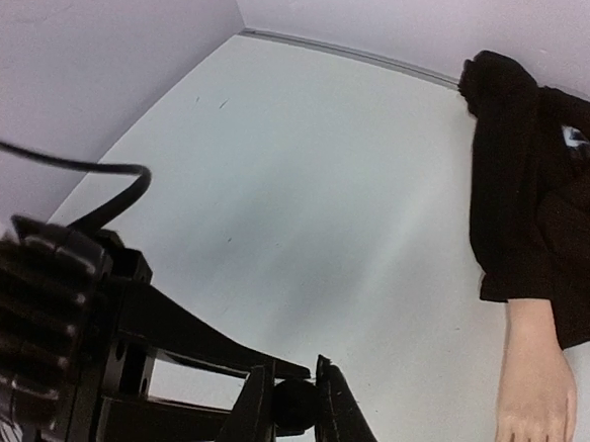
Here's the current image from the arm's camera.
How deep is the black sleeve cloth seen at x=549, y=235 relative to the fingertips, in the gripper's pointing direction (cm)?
I'd say 18.1 centimetres.
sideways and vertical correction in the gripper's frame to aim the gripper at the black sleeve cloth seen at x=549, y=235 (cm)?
Go 25.2 centimetres right and 7.2 centimetres down.
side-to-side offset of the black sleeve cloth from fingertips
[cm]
It comes to 25.2 centimetres right.
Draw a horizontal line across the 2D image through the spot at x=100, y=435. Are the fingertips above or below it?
In the 2D image, the fingertips are above the spot at x=100, y=435.
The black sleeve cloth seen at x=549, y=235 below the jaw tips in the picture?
No.
